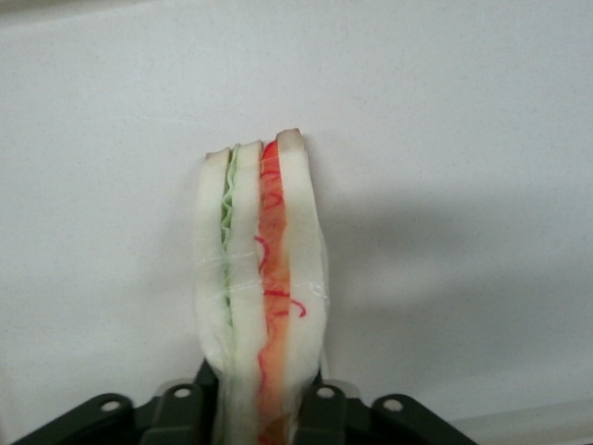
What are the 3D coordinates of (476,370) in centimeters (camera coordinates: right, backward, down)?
(9.8, -21.1, 8.1)

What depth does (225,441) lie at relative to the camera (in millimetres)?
115

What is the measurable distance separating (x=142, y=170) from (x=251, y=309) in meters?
0.105

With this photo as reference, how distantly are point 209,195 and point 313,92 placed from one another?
3.00 inches

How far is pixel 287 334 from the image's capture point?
0.122m

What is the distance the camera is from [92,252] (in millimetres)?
200

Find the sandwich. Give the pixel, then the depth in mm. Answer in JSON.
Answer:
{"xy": [261, 291], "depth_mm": 130}

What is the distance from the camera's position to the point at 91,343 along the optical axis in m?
0.208

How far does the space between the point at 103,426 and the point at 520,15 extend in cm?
23.1

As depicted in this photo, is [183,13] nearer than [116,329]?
Yes

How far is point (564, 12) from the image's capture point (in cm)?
18.6

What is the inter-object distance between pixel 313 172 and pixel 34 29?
0.477 ft

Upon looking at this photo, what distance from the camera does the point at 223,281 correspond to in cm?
13.3

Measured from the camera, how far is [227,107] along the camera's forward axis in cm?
19.1

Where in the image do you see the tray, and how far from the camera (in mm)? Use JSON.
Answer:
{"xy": [476, 138], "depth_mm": 194}

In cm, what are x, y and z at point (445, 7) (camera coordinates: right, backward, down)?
(6.9, -18.5, -9.9)

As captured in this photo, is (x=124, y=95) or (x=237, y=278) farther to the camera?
(x=124, y=95)

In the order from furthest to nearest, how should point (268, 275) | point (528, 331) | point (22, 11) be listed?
point (528, 331), point (22, 11), point (268, 275)

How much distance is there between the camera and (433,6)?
185 millimetres
